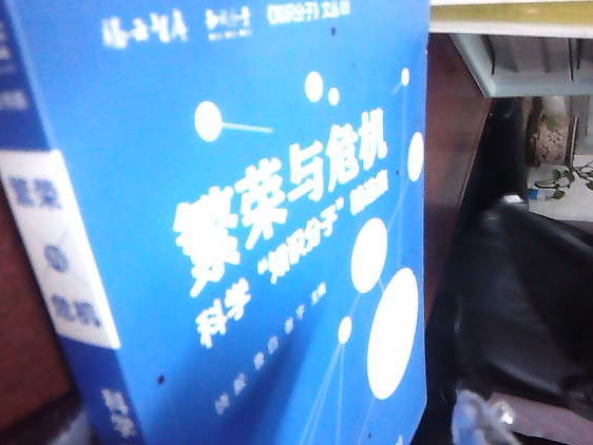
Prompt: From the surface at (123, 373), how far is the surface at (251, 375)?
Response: 3.7 cm

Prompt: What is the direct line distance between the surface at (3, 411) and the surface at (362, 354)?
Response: 11.0 cm

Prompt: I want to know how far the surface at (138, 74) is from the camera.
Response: 7.4 cm

